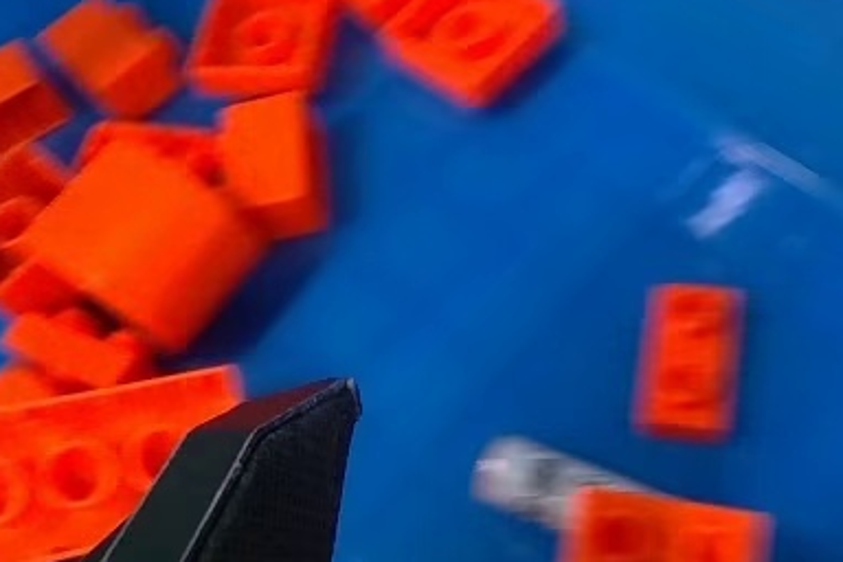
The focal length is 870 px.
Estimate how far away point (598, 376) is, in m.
0.176
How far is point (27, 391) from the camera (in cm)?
17.6
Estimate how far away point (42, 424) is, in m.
0.161
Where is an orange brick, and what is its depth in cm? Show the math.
Pixel: (686, 391)
Edge pixels: (641, 358), (737, 366)
Size in the image = √((737 − 641)² + (366 − 358)²) = 96 px
True size ≈ 1.9 cm
Distance from the camera = focal length × true size ÷ size in the image = 870 × 1.9 ÷ 96 = 17.2 cm
